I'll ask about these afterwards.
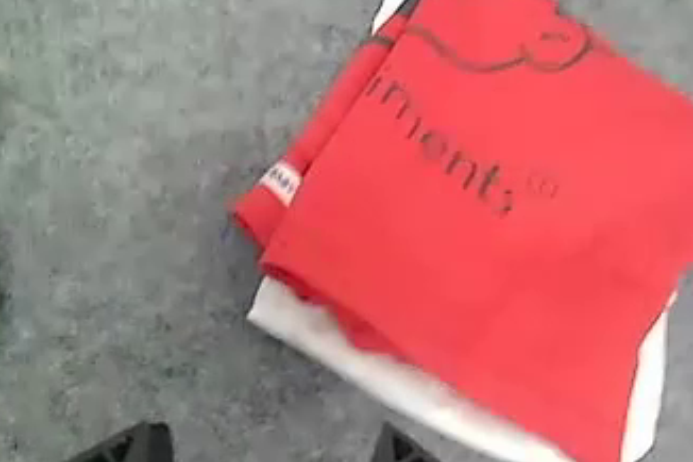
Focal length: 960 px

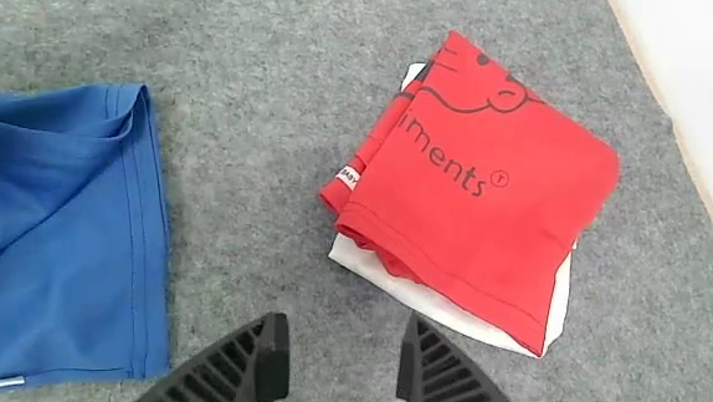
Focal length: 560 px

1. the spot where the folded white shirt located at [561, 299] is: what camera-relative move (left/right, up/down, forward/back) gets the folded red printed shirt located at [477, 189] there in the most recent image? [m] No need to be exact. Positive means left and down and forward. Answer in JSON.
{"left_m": -0.06, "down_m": 0.07, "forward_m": 0.02}
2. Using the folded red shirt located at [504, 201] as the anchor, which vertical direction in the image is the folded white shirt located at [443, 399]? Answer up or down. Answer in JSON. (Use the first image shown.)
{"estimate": "down"}
